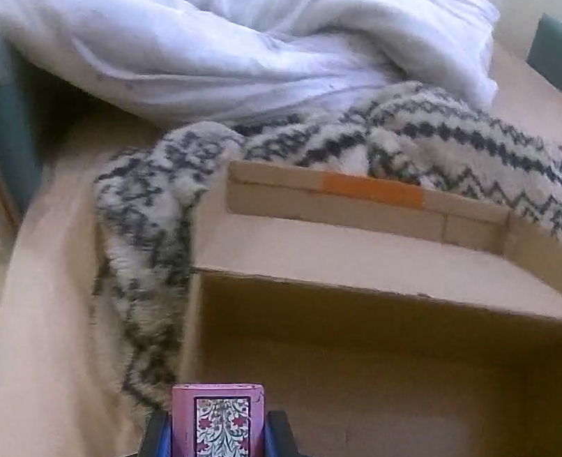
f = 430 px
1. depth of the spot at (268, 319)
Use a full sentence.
Relative to the camera, the spot at (268, 319) sits at a depth of 0.270 m.
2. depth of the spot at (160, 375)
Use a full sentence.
Relative to the camera, the spot at (160, 375) sits at a depth of 0.283 m.
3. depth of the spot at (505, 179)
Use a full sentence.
Relative to the camera, the spot at (505, 179) sits at a depth of 0.454 m.
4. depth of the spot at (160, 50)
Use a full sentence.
Relative to the camera, the spot at (160, 50) sits at a depth of 0.444 m.
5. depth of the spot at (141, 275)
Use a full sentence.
Relative to the camera, the spot at (141, 275) sits at a depth of 0.310 m.
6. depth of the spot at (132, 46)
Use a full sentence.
Relative to the camera, the spot at (132, 46) sits at a depth of 0.425 m.
